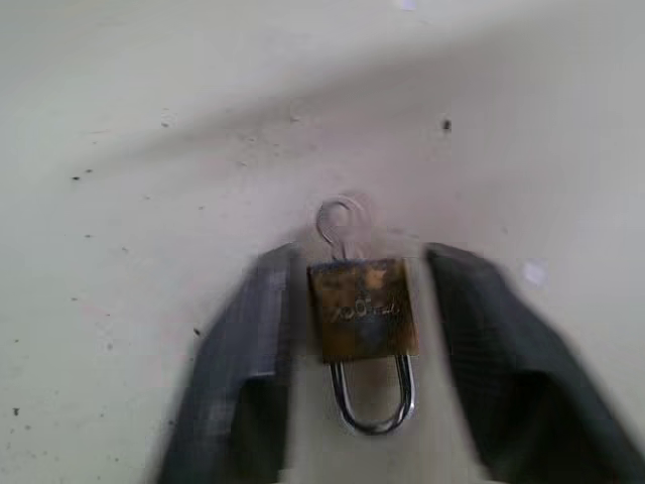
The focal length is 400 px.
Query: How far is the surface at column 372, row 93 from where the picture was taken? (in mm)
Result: 122
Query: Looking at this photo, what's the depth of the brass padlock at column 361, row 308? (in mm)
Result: 96
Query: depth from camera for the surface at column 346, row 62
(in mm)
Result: 125
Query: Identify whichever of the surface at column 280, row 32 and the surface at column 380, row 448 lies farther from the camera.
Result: surface at column 280, row 32
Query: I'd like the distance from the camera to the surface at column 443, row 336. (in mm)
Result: 89
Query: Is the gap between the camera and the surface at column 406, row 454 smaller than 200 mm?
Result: yes
